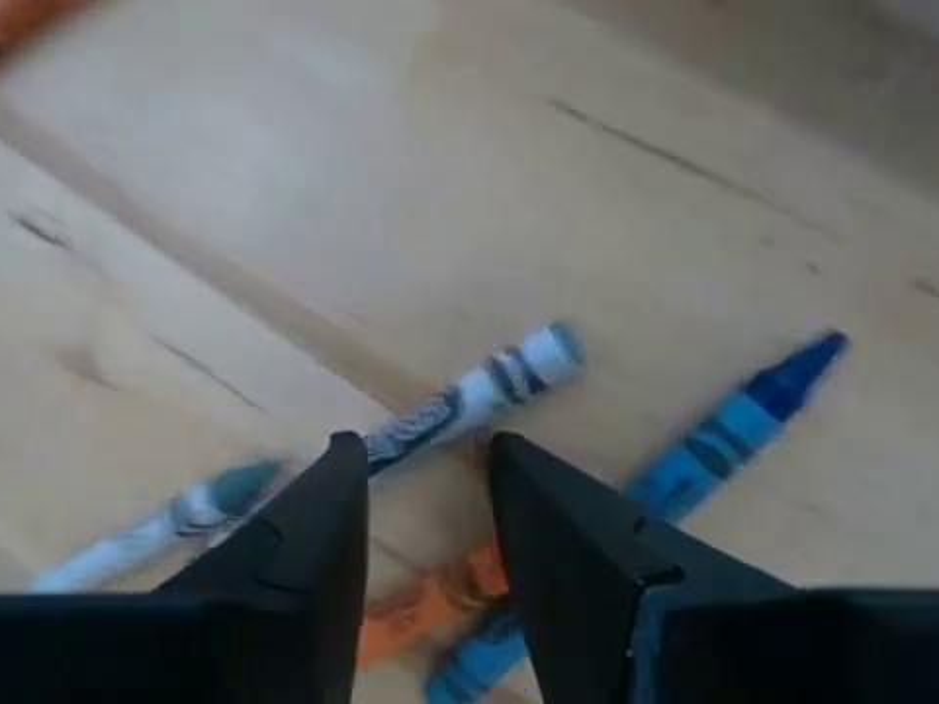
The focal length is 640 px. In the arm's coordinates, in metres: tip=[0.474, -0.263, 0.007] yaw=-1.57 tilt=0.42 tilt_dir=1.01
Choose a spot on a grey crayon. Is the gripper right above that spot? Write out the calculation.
Grey crayon: at (476, 399)
Spot straight below the gripper: (445, 454)
Offset right in the picture ~ 0.006 m
Offset up in the picture ~ 0.010 m
Picture right, in the arm's axes = (cos(yaw), sin(yaw)) = (cos(-1.57), sin(-1.57)) = (0.001, -1.000)
Picture up, in the arm's axes = (-sin(yaw), cos(yaw)) = (1.000, 0.001)
Move = offset right * picture right + offset up * picture up = 0.006 * (0.001, -1.000) + 0.010 * (1.000, 0.001) = (0.010, -0.006) m
New position = tip + move = (0.474, -0.263) + (0.010, -0.006) = (0.484, -0.269) m
Length of the move = sqrt(0.010**2 + (-0.006)**2) = 0.012 m
Lined up (within 0.02 m)? 0.012 < 0.02, so yes
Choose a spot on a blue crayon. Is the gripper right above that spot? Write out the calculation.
Blue crayon: at (740, 419)
Spot straight below the gripper: (445, 454)
Offset right in the picture ~ 0.046 m
Offset up in the picture ~ 0.010 m
Picture right, in the arm's axes = (cos(yaw), sin(yaw)) = (cos(-1.57), sin(-1.57)) = (0.001, -1.000)
Picture up, in the arm's axes = (-sin(yaw), cos(yaw)) = (1.000, 0.001)
Move = offset right * picture right + offset up * picture up = 0.046 * (0.001, -1.000) + 0.010 * (1.000, 0.001) = (0.010, -0.046) m
New position = tip + move = (0.474, -0.263) + (0.010, -0.046) = (0.484, -0.309) m
Length of the move = sqrt(0.010**2 + (-0.046)**2) = 0.047 m
Lined up (within 0.02 m)? 0.047 >= 0.02, so no
